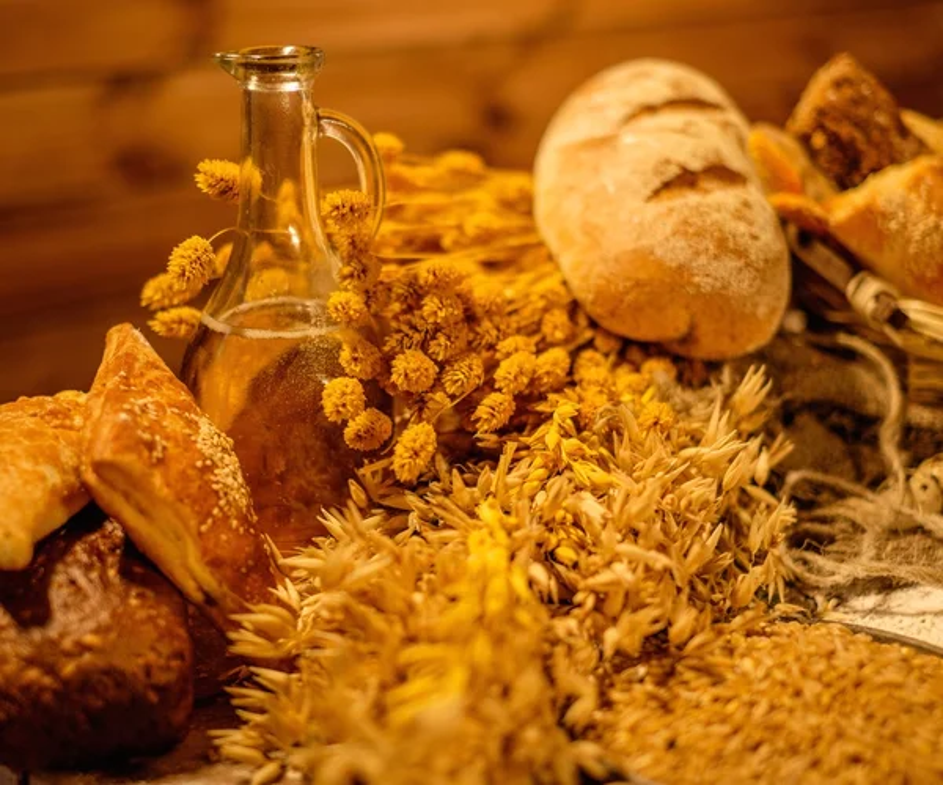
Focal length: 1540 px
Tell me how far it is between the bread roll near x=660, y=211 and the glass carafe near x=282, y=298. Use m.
roughly 0.193 metres

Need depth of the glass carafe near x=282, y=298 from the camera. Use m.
roughly 0.715 metres

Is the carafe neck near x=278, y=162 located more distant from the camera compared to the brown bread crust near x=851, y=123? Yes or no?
no

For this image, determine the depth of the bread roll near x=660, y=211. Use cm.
roughly 76.2 centimetres

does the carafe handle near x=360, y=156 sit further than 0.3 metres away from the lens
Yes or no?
yes

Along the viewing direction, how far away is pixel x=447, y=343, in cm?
roughly 69.8 centimetres

